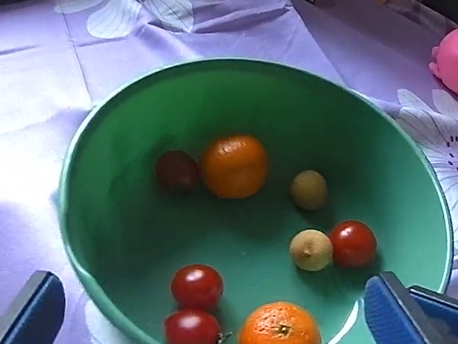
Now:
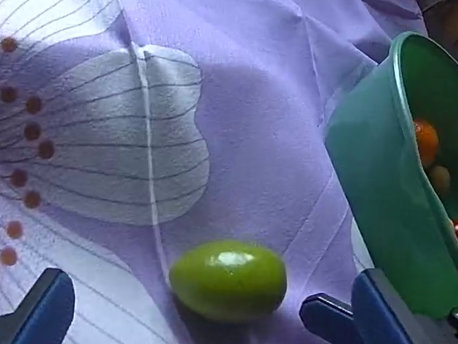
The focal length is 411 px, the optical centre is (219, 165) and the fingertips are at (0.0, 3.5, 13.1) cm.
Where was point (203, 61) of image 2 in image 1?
out of view
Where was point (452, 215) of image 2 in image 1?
[339, 220]
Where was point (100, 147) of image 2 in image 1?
out of view
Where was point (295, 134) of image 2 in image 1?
[31, 245]
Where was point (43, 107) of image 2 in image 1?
out of view
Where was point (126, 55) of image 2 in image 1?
out of view
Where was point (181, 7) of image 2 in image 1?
out of view
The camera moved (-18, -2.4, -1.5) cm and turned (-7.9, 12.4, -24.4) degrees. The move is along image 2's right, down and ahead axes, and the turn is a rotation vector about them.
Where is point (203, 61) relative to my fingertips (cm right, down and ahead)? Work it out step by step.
In image 1: out of view, so can't triangulate
Depth by eye: about 17.9 cm
Right of the camera = (x - centre x) * depth / focal length = (203 - 219) * 17.9 / 411 = -0.7 cm
Down from the camera = (y - centre y) * depth / focal length = (61 - 165) * 17.9 / 411 = -4.5 cm
Offset = (right, down, depth) - fingertips = (-0.7, -4.5, 17.9) - (0.0, 3.5, 13.1) = (-0.7, -8.0, 4.8) cm
Would closing now pinch that exact spot? no
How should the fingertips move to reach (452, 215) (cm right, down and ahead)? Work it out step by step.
In image 1: (339, 220)
Lens distortion: too large to triangulate
Depth by eye: about 30.3 cm
Right of the camera: about 19.6 cm
Down from the camera: about 4.2 cm
Offset = (right, down, depth) - fingertips = (19.6, 4.2, 30.3) - (0.0, 3.5, 13.1) = (19.6, 0.7, 17.2) cm
Would closing now pinch that exact spot? no
